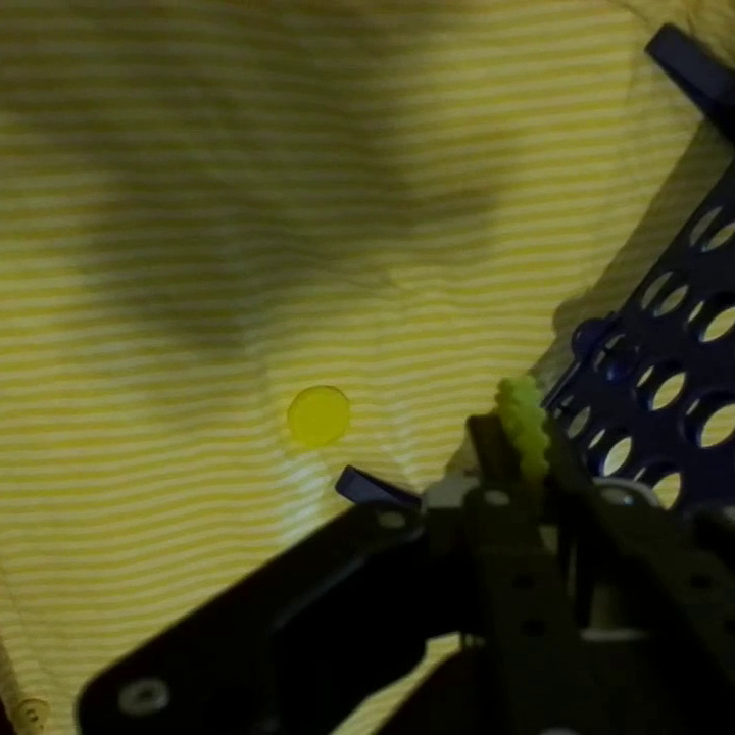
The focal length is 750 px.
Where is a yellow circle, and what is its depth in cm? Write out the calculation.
Location: (320, 406)
Opposite edges: (287, 416), (349, 416)
Apparent size = 349 - 287 = 62 px
Actual size ≈ 3.1 cm
Distance = focal length · actual size / apparent size = 750 · 3.1 / 62 = 37.5 cm
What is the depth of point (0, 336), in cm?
32.0
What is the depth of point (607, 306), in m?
0.383
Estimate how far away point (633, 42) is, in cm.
33.3
